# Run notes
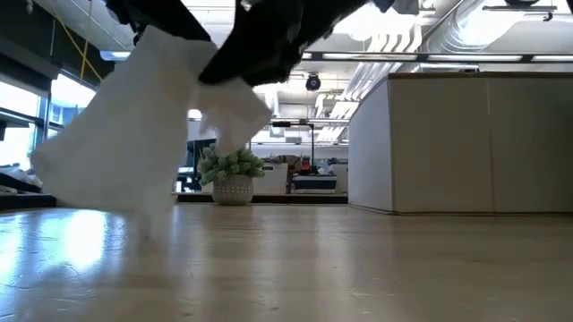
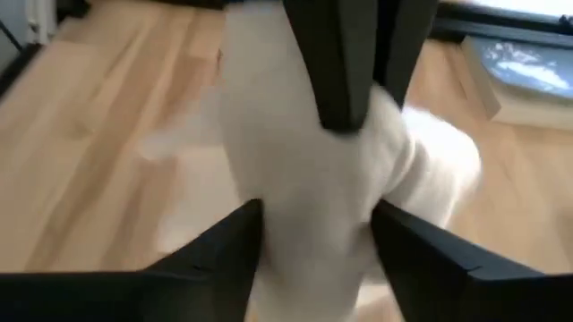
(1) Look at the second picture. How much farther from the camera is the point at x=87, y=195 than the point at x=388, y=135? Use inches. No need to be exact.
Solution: 5
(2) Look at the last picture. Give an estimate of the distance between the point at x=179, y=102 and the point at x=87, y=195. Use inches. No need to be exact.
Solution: 4
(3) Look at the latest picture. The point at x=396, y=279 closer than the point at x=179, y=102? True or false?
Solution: true
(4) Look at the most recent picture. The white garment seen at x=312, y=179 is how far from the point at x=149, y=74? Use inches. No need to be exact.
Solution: 11
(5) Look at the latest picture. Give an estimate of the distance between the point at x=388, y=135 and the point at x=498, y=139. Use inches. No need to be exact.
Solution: 11
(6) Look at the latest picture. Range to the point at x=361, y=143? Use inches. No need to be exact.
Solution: 3
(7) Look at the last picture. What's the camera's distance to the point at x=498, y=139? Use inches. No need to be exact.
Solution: 12
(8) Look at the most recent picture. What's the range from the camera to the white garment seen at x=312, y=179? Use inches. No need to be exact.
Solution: 4
